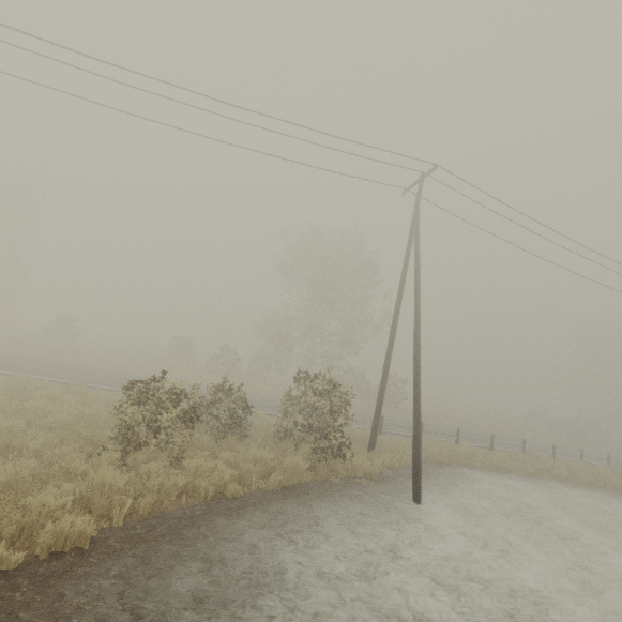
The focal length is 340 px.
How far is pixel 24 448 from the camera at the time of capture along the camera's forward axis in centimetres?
766

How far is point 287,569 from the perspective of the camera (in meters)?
5.99

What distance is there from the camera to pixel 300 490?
9375 millimetres

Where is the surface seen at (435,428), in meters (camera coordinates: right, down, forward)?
(8.90, 8.41, 24.49)

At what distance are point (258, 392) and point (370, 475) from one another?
1601 centimetres

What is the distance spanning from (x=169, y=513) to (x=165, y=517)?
19cm

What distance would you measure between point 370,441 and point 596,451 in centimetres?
3335

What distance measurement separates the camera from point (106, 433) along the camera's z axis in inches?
375

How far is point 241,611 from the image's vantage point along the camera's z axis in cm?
485

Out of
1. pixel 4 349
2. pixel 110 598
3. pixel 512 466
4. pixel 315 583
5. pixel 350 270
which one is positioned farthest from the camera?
pixel 350 270

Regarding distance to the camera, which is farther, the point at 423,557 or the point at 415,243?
the point at 415,243

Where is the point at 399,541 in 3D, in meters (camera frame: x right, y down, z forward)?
(2.01, 5.17, 7.83)

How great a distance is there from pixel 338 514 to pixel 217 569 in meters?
3.69

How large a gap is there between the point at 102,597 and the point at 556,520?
43.6ft

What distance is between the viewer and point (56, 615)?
13.8 feet

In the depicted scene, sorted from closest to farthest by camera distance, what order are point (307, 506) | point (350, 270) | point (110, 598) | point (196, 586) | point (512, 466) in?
point (110, 598), point (196, 586), point (307, 506), point (512, 466), point (350, 270)

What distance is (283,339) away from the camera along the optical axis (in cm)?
3333

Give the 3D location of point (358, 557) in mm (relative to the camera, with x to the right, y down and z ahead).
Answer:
(932, 4797, 6822)

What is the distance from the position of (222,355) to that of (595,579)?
2941 centimetres

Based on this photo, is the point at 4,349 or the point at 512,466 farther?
the point at 4,349

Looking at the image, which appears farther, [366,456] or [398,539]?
[366,456]
